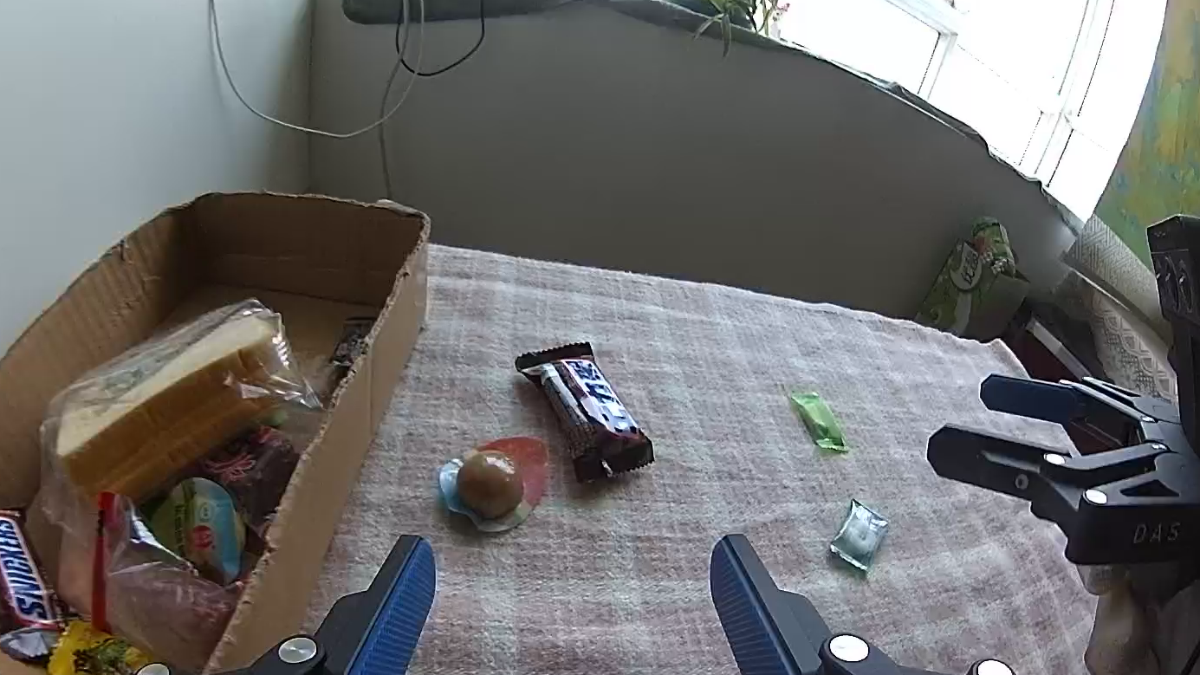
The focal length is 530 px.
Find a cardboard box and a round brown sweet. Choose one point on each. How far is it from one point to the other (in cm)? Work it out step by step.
Cardboard box: at (321, 261), depth ≈ 26.9 cm
Round brown sweet: at (489, 480), depth ≈ 20.5 cm
Difference in the image plane ≈ 15.5 cm
Depth difference = 26.9 - 20.5 = 6.4 cm
Total distance = √(difference in the image plane² + depth difference²) = √(15.5² + 6.4²) = 16.8 cm
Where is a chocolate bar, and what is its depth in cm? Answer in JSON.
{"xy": [605, 437], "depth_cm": 22.9}
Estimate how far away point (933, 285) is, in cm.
86.1
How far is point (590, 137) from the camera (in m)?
0.657
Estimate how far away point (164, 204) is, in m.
0.311
